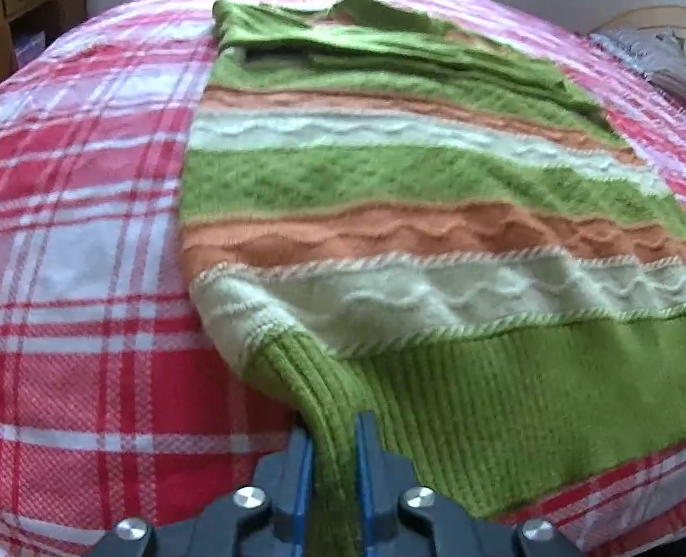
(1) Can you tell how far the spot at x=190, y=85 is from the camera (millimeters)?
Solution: 247
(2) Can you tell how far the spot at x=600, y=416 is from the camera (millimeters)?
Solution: 151
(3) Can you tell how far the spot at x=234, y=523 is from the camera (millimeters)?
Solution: 62
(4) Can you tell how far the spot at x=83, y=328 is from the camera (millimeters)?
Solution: 141
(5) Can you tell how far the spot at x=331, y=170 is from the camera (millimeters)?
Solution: 197
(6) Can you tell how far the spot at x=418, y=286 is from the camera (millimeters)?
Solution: 165
